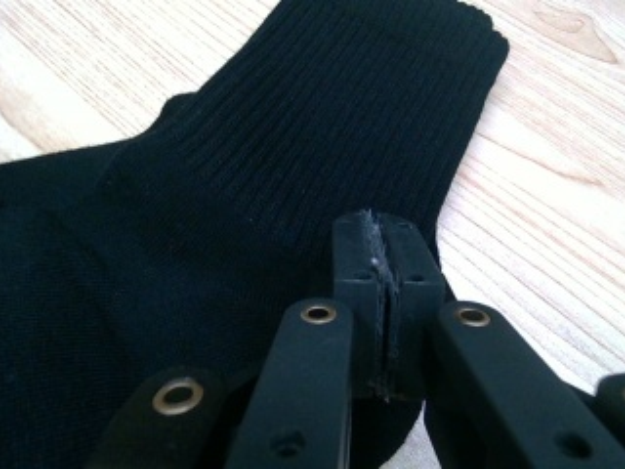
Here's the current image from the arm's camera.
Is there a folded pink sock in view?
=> No.
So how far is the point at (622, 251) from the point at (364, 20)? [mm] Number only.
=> 113
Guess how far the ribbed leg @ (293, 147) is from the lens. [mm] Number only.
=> 108
